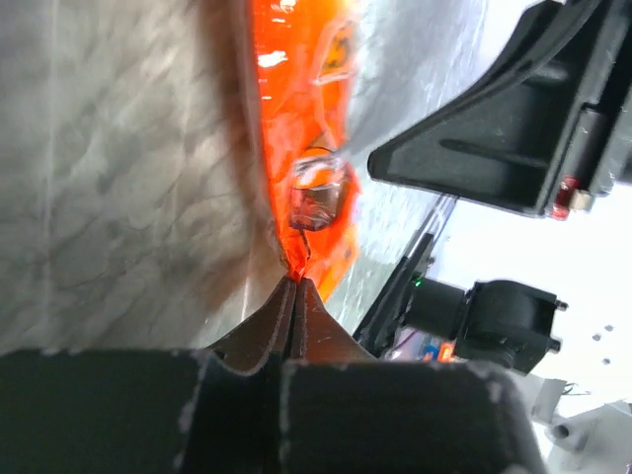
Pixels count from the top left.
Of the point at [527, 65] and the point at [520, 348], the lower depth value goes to the point at [527, 65].
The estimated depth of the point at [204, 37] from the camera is 10.5 cm.
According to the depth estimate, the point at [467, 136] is 18.1 cm from the camera.
